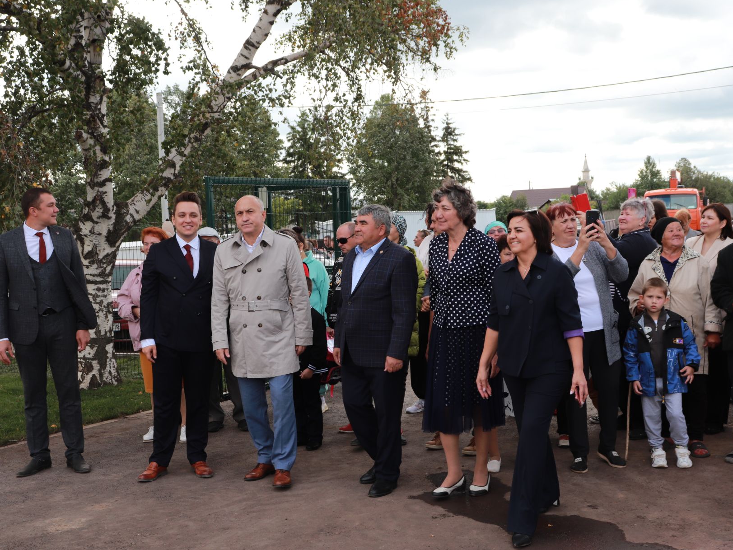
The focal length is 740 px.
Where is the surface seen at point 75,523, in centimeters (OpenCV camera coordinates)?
(-191, 162, 481)

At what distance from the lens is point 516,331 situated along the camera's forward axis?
14.7 feet

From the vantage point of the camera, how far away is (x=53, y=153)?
1018 centimetres

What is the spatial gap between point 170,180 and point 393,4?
171 inches

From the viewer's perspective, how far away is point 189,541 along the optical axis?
4.44 metres

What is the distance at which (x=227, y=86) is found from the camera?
32.5 feet

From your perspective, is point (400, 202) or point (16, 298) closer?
point (16, 298)

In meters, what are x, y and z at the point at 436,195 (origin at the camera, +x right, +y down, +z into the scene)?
(0.49, -0.55, 5.17)

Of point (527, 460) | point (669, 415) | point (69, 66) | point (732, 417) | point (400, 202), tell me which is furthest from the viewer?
point (400, 202)

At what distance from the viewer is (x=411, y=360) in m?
7.20

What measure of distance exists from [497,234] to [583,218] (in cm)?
148

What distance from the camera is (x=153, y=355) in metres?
5.76

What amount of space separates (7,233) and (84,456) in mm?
2062

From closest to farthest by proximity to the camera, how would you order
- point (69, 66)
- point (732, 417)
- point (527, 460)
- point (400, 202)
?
1. point (527, 460)
2. point (732, 417)
3. point (69, 66)
4. point (400, 202)

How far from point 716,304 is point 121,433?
5.60 metres

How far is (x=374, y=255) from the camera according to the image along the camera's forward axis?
5409mm

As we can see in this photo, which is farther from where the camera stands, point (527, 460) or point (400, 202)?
point (400, 202)

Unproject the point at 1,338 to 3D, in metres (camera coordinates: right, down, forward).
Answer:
(-2.92, 0.51, 5.85)

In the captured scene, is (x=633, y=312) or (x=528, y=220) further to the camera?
(x=633, y=312)

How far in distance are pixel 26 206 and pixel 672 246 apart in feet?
17.7

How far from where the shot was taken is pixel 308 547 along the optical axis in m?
4.28

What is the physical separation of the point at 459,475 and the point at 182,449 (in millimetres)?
2794

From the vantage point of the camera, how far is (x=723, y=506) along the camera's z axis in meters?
4.82
